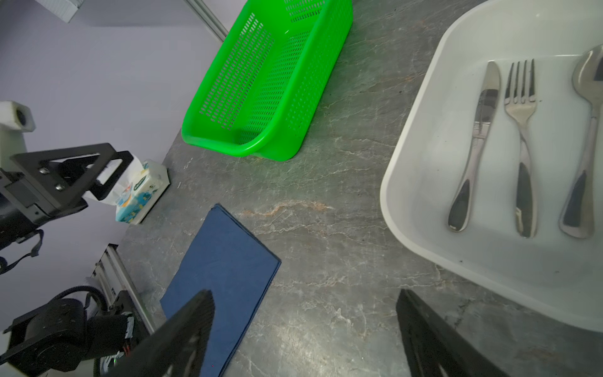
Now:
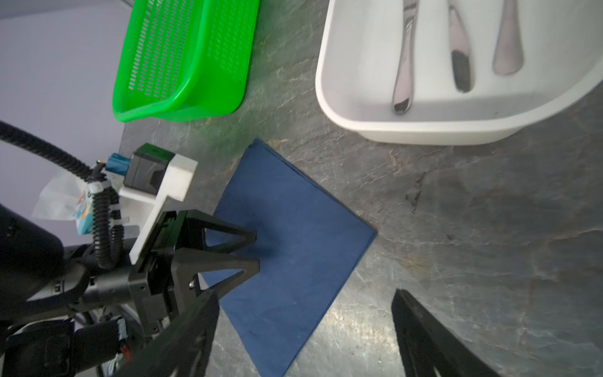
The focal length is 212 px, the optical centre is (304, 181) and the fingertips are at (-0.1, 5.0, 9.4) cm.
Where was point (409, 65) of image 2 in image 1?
[471, 187]
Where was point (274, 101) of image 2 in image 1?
[326, 165]
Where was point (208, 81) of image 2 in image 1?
[276, 138]
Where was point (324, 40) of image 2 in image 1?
[399, 145]
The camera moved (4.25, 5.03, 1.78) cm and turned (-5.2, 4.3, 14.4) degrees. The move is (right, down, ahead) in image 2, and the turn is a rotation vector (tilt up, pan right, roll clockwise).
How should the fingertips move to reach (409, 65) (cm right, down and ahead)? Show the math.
Match in image 1: (471, 187)
Lens distortion: small, but non-square pixels can throw off triangulation
Depth ≈ 20.4 cm
Right of the camera ≈ 10.1 cm
Down from the camera ≈ -10.4 cm
From the fingertips = (right, down, depth) − fingertips = (10.1, -10.4, 20.4) − (-0.1, 5.0, 9.4) = (10.2, -15.4, 11.0) cm
Between the fingers? no
